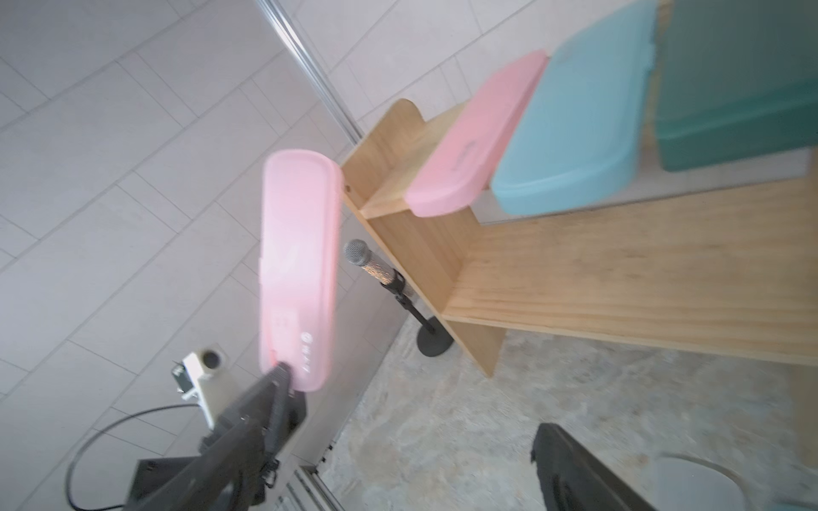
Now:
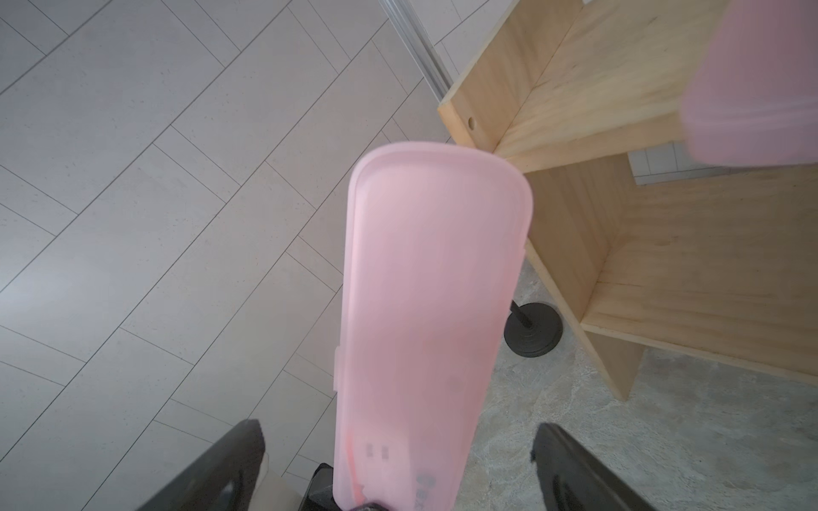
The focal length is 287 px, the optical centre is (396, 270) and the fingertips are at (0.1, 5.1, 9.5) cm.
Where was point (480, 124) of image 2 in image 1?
[355, 189]
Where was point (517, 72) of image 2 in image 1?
[378, 160]
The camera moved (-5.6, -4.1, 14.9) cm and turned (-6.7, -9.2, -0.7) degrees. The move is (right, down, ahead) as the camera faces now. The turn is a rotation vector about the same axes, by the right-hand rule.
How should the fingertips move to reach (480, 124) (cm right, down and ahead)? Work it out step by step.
In image 1: (355, 189)
Lens distortion: small
Corrected for the turn = (355, 189) rotated by (6.7, 9.2, 0.7) degrees = (402, 152)
Parallax in x = 402 − 480 = -78 px
Pixels from centre = 402 − 396 = 6 px
Depth = (focal length × move right − pixels from centre × move ahead) / parallax = (287 × (-5.6) − 6 × 14.9) / (-78) = (-1607.2 − 89.4) / (-78) = -1696.6 / (-78) = 21.8 cm
Right of the camera ≈ 6.4 cm
Down from the camera ≈ -10.4 cm
From the fingertips = (right, down, depth) − fingertips = (6.4, -10.4, 21.8) − (0.1, 5.1, 9.5) = (6.3, -15.5, 12.3) cm
Between the fingers? no
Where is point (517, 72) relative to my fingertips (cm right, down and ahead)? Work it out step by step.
In image 1: (378, 160)
Lens distortion: small
Corrected for the turn = (378, 160) rotated by (6.7, 9.2, 0.7) degrees = (426, 119)
Parallax in x = 426 − 517 = -91 px
Pixels from centre = 426 − 396 = 30 px
Depth = (focal length × move right − pixels from centre × move ahead) / parallax = (287 × (-5.6) − 30 × 14.9) / (-91) = (-1607.2 − 447) / (-91) = -2054.2 / (-91) = 22.6 cm
Right of the camera ≈ 9.5 cm
Down from the camera ≈ -14.6 cm
From the fingertips = (right, down, depth) − fingertips = (9.5, -14.6, 22.6) − (0.1, 5.1, 9.5) = (9.4, -19.7, 13.1) cm
Between the fingers? no
